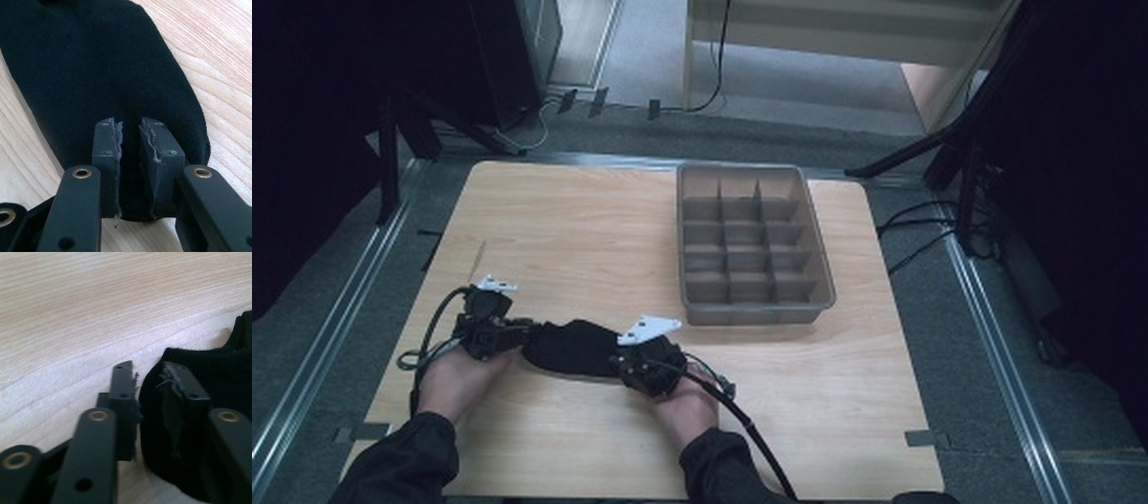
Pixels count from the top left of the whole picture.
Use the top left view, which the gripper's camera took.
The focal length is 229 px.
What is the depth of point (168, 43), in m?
0.147
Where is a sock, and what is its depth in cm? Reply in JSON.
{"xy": [98, 67], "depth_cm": 12.6}
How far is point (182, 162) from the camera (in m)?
0.073
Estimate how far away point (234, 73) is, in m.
0.131
